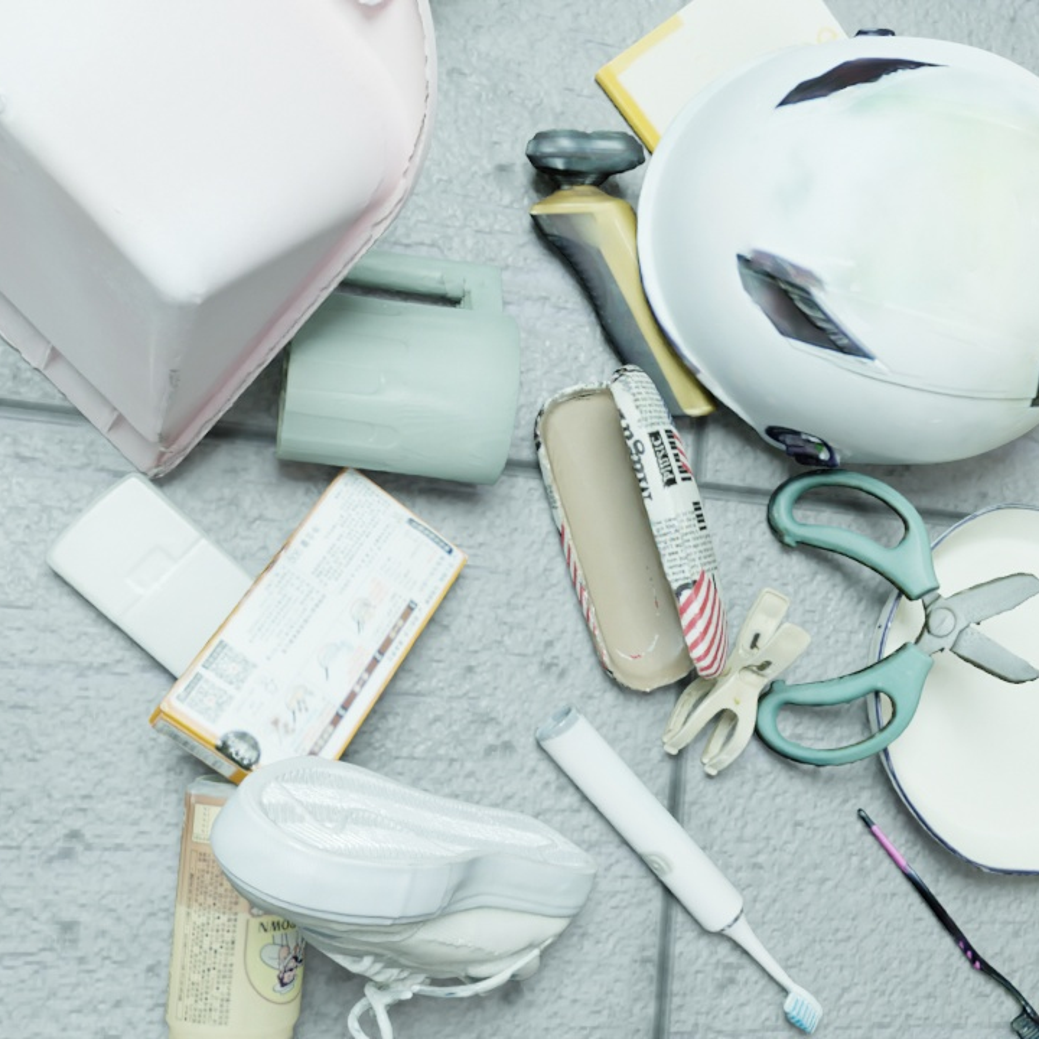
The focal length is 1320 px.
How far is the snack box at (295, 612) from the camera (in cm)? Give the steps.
Edge pixels: (414, 516), (217, 771)
Physical size ≈ 14.8 cm
Apparent size = √((414 - 217)² + (771 - 516)²) = 322 px
Distance = focal length × physical size / apparent size = 1320 × 14.8 / 322 = 60.7 cm
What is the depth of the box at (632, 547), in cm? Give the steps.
Edge pixels: (591, 385), (678, 681)
Physical size ≈ 15.4 cm
Apparent size = √((678 - 591)² + (681 - 385)²) = 309 px
Distance = focal length × physical size / apparent size = 1320 × 15.4 / 309 = 65.8 cm
